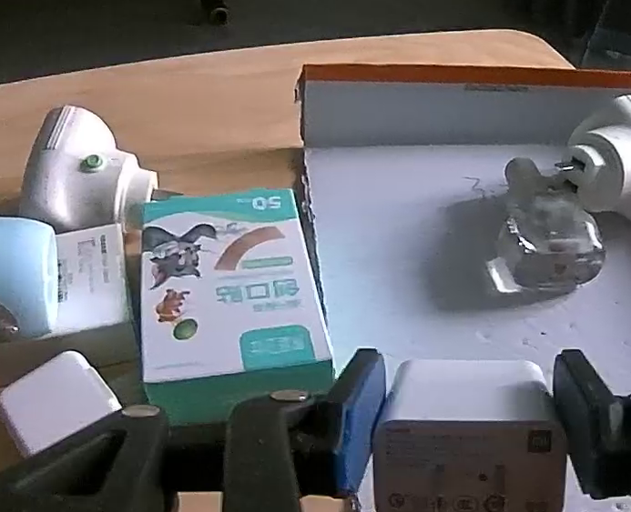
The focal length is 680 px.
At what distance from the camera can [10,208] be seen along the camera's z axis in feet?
1.074

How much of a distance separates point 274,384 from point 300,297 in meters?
0.035

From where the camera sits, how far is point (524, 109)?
357 mm

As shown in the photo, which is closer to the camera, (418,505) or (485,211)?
(418,505)

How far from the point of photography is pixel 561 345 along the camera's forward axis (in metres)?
0.267

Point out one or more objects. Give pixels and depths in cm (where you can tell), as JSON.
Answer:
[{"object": "small white cube", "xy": [55, 400], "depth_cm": 21.7}, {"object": "white charger", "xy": [470, 441], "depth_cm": 11.5}, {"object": "teal carton", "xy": [233, 309], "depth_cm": 24.5}, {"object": "clear glass bottle", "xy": [547, 245]}]

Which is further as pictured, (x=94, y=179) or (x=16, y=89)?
(x=16, y=89)

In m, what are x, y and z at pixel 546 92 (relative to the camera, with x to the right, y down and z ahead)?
(0.126, -0.091, 0.353)

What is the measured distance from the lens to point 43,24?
1.269m

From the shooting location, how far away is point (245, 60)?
437 millimetres

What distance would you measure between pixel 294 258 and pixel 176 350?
61mm

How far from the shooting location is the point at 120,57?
1.179 metres

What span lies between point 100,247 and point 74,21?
1177 millimetres

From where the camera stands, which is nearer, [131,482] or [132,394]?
[131,482]

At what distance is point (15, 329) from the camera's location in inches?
8.57

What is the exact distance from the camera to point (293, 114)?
391 mm

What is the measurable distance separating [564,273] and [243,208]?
14.0 centimetres

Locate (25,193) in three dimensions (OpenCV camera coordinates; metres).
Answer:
(-0.130, -0.025, 0.282)
